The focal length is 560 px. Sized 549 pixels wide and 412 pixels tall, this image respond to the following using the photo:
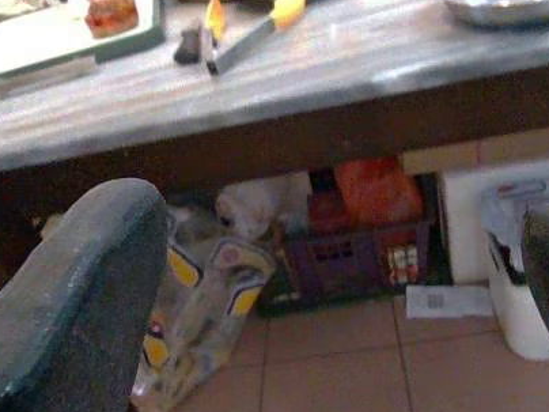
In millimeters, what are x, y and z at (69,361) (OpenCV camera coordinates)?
(-23, 18, 65)

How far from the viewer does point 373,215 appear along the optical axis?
1106 millimetres

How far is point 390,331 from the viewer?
1.129m

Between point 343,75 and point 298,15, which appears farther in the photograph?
point 298,15

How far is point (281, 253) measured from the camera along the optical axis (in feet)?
3.791

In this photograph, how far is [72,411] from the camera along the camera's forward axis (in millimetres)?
67

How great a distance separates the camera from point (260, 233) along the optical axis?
1.115 meters

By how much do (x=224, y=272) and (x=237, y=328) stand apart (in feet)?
0.428

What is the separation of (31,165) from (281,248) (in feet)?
2.286

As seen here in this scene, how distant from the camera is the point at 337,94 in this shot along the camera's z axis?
17.43 inches

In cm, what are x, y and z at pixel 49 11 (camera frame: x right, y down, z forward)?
(-35.7, -31.0, 88.1)

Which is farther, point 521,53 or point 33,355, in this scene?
point 521,53

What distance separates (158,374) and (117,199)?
1.044 m

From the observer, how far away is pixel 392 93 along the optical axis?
1.446 ft

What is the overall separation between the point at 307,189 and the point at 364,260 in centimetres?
19.2

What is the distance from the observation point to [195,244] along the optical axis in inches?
40.95

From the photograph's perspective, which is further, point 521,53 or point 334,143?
point 334,143

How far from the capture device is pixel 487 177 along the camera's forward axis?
97.6 cm

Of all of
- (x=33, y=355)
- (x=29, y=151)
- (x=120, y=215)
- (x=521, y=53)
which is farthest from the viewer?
(x=29, y=151)

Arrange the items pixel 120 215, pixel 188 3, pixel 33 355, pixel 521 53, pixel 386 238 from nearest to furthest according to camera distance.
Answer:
pixel 33 355 < pixel 120 215 < pixel 521 53 < pixel 188 3 < pixel 386 238

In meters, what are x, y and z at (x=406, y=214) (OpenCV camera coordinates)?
(0.267, 0.016, 1.101)

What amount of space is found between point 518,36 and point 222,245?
0.737 m

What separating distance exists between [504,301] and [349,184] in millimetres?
356
